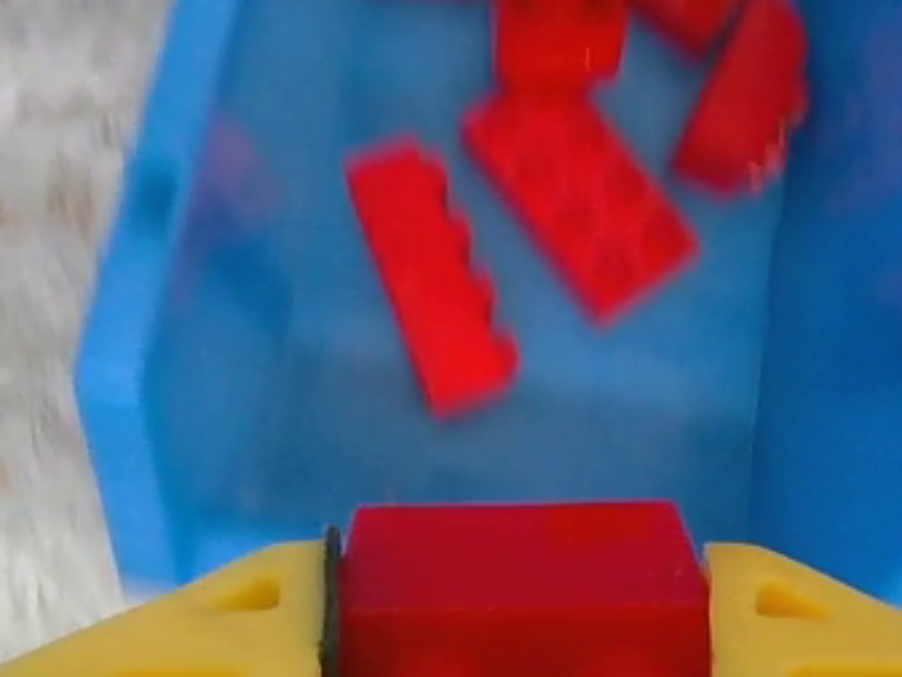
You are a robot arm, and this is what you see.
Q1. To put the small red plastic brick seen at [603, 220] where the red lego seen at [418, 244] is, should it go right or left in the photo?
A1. left

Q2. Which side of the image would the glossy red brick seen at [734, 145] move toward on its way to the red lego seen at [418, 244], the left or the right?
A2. left

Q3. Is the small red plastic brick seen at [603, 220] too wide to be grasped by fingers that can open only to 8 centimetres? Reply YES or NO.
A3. NO.

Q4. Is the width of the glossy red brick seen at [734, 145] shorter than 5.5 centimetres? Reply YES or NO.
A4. YES.

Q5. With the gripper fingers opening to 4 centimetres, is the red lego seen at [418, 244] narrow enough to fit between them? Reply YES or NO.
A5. YES.

